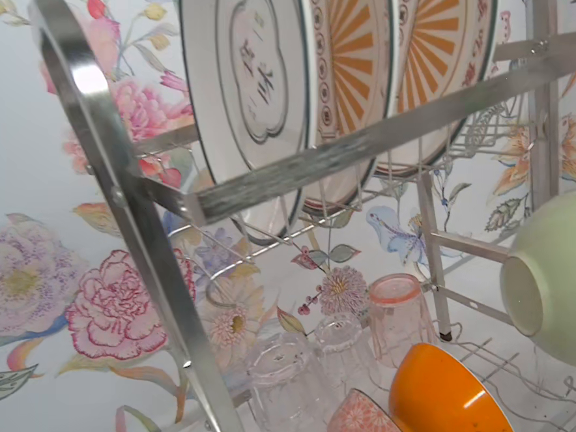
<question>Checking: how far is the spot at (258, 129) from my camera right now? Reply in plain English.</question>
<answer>Looking through the camera, the spot at (258, 129) is about 0.309 m away.</answer>
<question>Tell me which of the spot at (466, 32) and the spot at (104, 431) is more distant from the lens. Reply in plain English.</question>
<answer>Depth comparison of the spot at (466, 32) and the spot at (104, 431): the farther is the spot at (104, 431).</answer>
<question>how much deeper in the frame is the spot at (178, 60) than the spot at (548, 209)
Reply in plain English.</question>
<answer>Depth-wise, the spot at (178, 60) exceeds the spot at (548, 209) by 0.299 m.</answer>
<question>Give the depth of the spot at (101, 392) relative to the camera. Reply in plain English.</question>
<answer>The spot at (101, 392) is at a depth of 0.564 m.</answer>
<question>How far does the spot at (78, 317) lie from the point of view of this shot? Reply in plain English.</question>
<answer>The distance from the camera to the spot at (78, 317) is 0.547 m.</answer>
